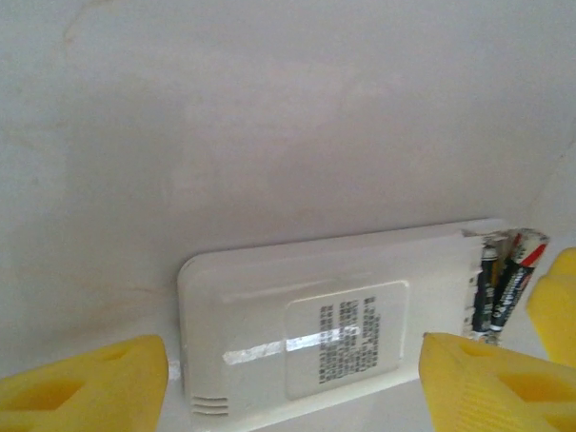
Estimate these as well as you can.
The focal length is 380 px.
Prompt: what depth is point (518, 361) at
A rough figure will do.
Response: 7cm

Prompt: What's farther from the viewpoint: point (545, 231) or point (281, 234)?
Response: point (545, 231)

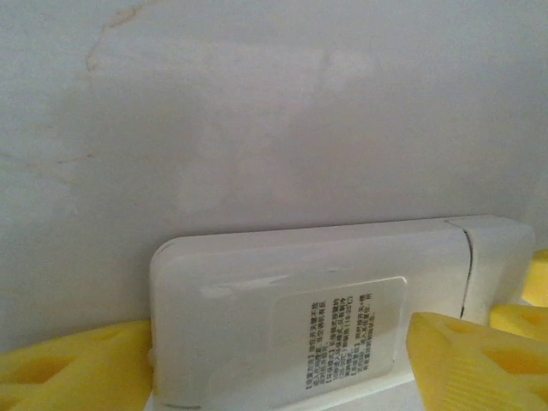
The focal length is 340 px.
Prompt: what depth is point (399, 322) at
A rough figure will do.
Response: 10cm

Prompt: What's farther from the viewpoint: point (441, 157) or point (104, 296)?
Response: point (441, 157)

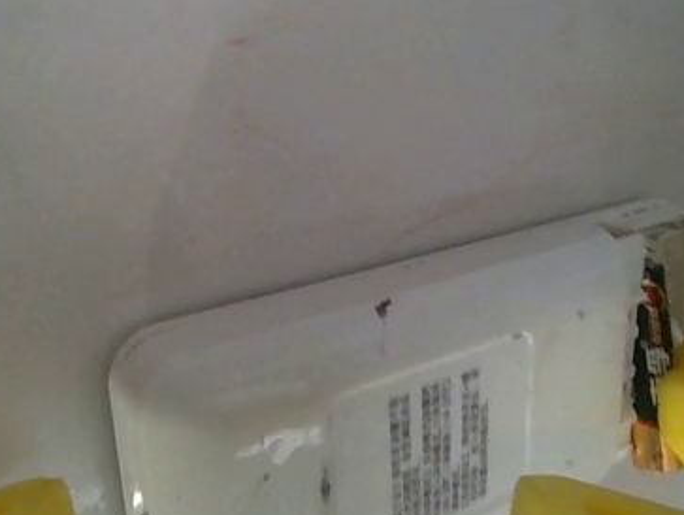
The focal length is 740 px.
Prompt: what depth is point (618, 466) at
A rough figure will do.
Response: 18cm

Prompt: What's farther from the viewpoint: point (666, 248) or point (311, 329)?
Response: point (666, 248)

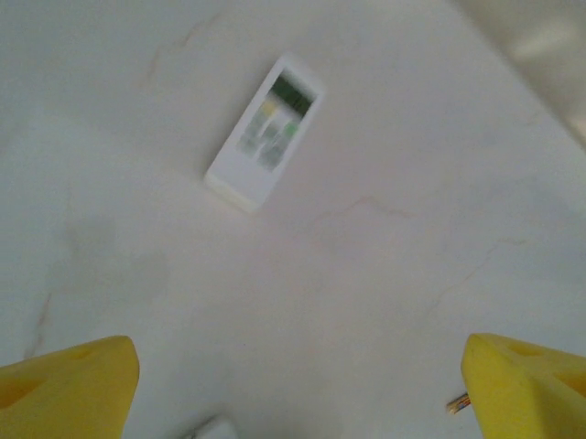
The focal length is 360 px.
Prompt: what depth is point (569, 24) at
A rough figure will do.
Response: 44cm

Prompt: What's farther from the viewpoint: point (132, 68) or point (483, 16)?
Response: point (483, 16)

